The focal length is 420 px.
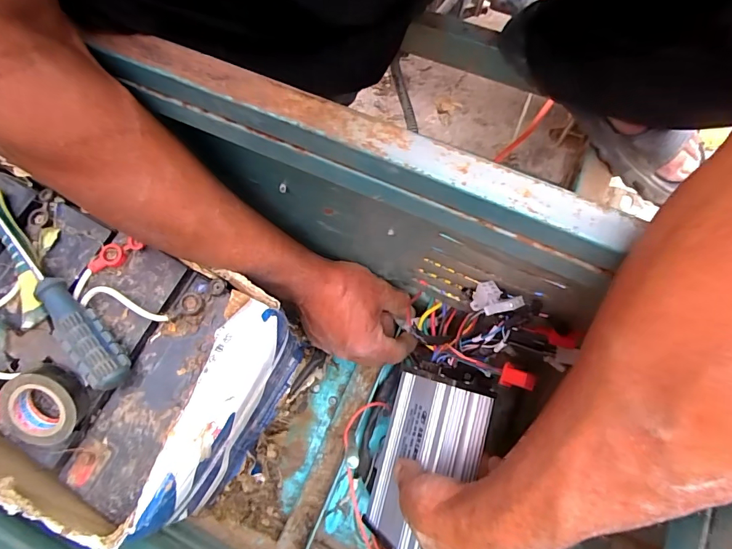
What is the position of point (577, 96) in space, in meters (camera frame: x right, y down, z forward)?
(0.220, -0.188, 0.465)

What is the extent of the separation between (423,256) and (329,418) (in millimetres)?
238

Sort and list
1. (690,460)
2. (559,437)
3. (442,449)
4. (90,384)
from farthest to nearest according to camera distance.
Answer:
(442,449), (90,384), (559,437), (690,460)

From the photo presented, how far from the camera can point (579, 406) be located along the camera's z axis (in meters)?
0.177

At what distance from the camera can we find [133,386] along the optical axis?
0.296m

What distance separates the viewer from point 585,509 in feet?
0.590

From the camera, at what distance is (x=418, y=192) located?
21.0cm

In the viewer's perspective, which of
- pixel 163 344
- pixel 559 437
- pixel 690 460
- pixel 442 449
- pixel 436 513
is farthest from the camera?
pixel 442 449

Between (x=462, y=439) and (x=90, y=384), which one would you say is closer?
(x=90, y=384)

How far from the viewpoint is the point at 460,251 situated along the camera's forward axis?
0.295 m

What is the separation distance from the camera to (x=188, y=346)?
0.305m

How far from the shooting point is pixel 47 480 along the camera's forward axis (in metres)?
0.307

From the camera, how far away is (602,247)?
0.191 m

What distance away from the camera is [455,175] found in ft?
0.636

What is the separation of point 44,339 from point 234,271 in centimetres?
14.4

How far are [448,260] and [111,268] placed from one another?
0.262 meters

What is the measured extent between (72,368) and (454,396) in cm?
28.4

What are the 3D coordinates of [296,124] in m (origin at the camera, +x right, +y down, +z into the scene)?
(-0.034, -0.072, 0.198)

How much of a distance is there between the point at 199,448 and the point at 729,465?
0.265 metres

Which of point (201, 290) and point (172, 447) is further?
point (201, 290)

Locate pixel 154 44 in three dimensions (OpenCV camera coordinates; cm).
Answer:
(-10.9, -11.8, 20.7)

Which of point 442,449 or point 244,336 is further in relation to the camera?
point 442,449

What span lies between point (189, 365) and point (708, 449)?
0.287 m
